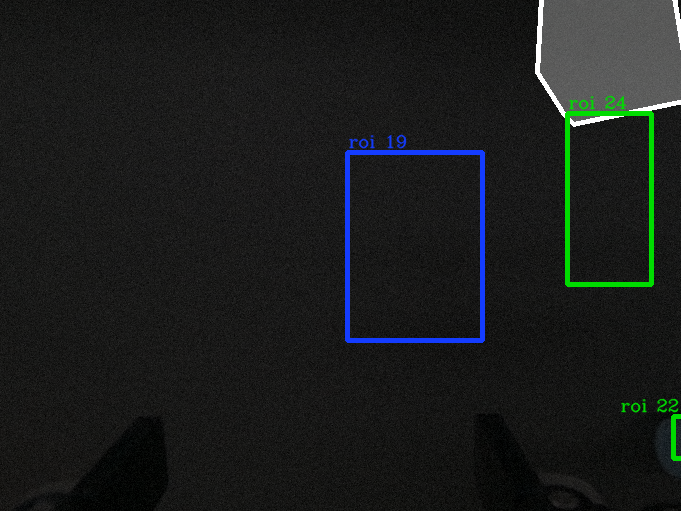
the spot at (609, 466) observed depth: 55.3cm.
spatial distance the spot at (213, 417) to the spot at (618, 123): 49.2cm.
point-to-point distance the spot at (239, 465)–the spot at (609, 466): 39.2cm.
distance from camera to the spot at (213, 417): 55.2cm.
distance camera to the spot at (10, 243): 52.1cm.
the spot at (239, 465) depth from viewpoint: 56.2cm.
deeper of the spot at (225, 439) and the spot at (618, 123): The spot at (225, 439).
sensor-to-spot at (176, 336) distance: 53.5cm.
